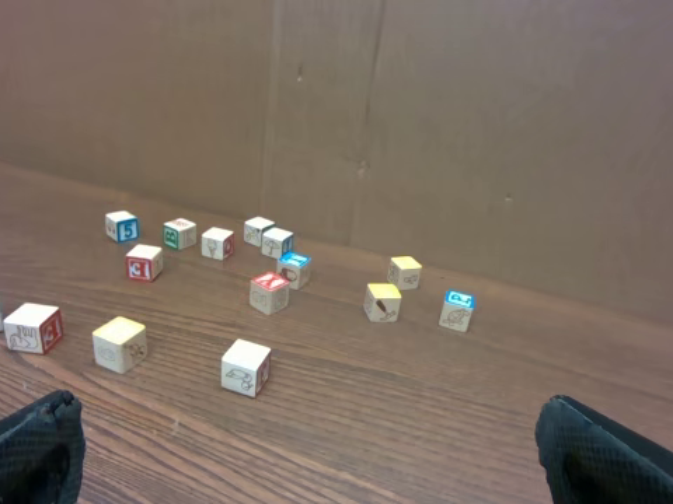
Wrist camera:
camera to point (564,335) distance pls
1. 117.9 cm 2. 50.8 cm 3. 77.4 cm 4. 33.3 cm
2. 50.8 cm
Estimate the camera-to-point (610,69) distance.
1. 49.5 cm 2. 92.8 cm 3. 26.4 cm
1. 49.5 cm
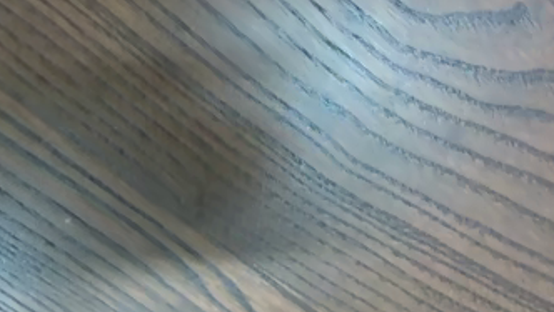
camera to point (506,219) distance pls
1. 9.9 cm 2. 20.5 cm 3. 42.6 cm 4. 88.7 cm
2. 20.5 cm
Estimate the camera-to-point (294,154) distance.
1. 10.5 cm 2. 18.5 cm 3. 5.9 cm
2. 18.5 cm
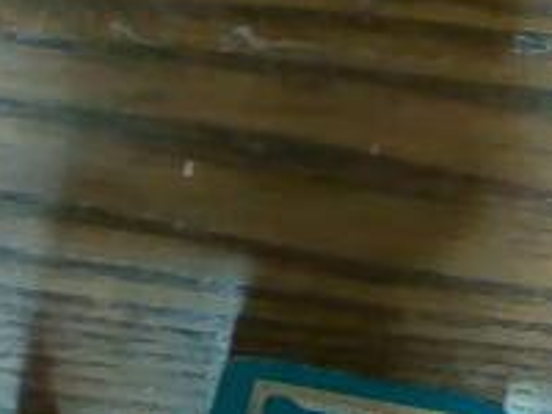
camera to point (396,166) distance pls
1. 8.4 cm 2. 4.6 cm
1. 8.4 cm
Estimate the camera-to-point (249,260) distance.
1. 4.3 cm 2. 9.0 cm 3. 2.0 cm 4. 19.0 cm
2. 9.0 cm
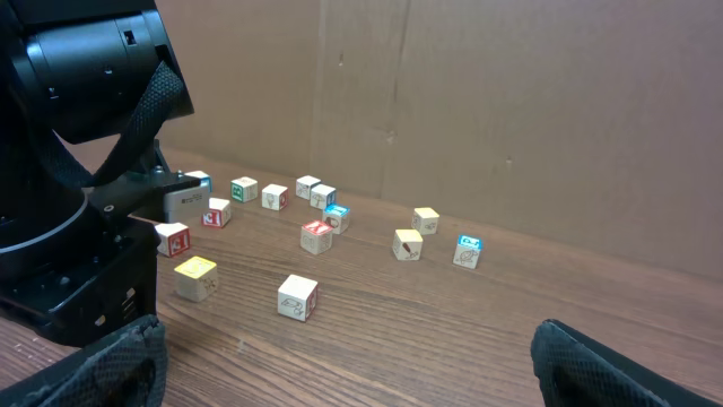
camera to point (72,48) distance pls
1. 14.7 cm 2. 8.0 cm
1. 14.7 cm
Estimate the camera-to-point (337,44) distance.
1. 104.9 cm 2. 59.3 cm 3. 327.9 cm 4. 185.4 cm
2. 59.3 cm
